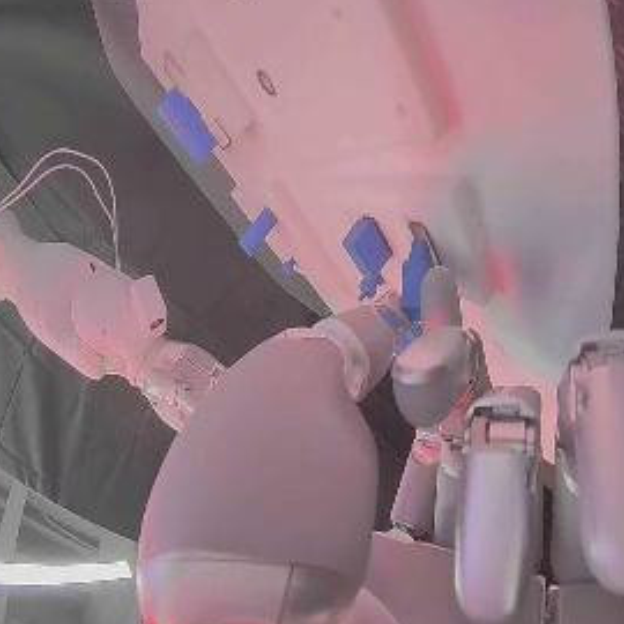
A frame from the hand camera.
Question: How far would I have to move to get from the spot at (558,347) to the task board located at (375,10) in a straight line (cm)?
Answer: I'd say 12.7 centimetres.

